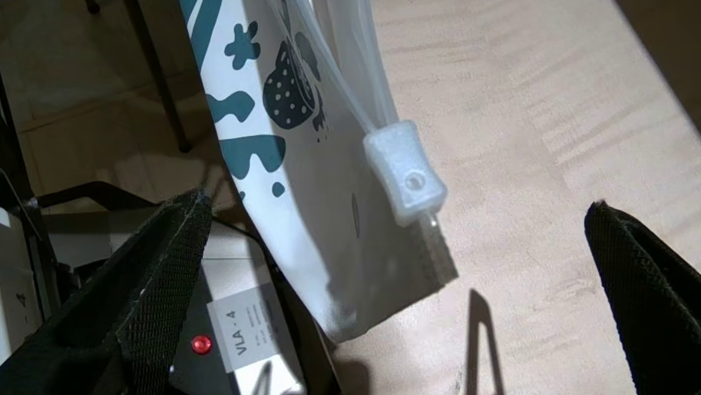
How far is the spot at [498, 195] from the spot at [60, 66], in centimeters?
116.6
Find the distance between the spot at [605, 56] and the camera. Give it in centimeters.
26.8
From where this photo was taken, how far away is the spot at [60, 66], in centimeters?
111.6
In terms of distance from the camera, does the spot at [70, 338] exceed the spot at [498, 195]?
No
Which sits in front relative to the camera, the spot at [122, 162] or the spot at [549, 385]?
spot at [549, 385]
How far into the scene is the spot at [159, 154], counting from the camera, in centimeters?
105.0
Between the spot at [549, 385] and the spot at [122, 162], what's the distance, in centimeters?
101.6
